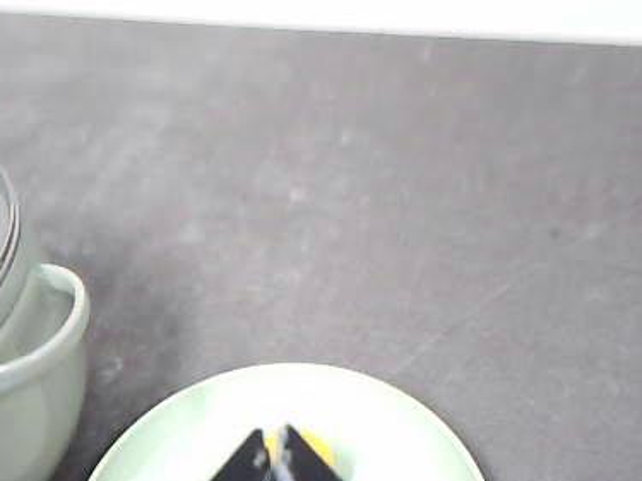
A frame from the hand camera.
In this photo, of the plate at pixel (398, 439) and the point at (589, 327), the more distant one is the point at (589, 327).
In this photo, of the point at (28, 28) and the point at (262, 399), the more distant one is the point at (28, 28).
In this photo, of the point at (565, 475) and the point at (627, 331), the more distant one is the point at (627, 331).
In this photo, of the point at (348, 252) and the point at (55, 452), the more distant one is the point at (348, 252).
